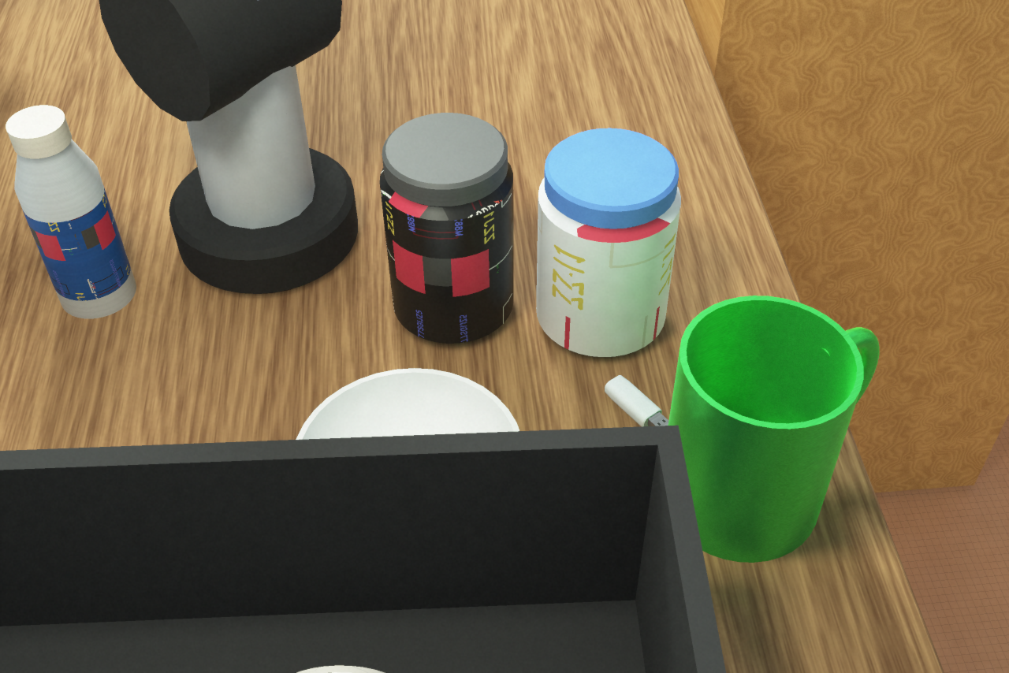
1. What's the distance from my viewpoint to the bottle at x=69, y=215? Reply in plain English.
The depth at the bottle at x=69, y=215 is 0.614 metres.
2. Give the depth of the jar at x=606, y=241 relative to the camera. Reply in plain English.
The range from the camera to the jar at x=606, y=241 is 0.574 metres.
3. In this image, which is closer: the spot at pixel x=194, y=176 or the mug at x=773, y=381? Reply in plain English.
Of the spot at pixel x=194, y=176 and the mug at x=773, y=381, the camera is closer to the mug at x=773, y=381.
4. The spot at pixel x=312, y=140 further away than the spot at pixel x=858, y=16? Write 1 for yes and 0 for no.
0
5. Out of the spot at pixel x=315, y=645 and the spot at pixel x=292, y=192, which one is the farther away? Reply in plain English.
Given the spot at pixel x=315, y=645 and the spot at pixel x=292, y=192, the farther one from the lens is the spot at pixel x=292, y=192.
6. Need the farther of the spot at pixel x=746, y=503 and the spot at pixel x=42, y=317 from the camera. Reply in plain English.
Comparing the spot at pixel x=42, y=317 and the spot at pixel x=746, y=503, the more distant object is the spot at pixel x=42, y=317.
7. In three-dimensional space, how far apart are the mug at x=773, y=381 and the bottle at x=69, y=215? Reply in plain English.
The mug at x=773, y=381 and the bottle at x=69, y=215 sit about 0.385 metres from each other.
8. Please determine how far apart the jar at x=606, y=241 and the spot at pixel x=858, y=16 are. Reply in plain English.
The distance from the jar at x=606, y=241 to the spot at pixel x=858, y=16 is 0.615 metres.
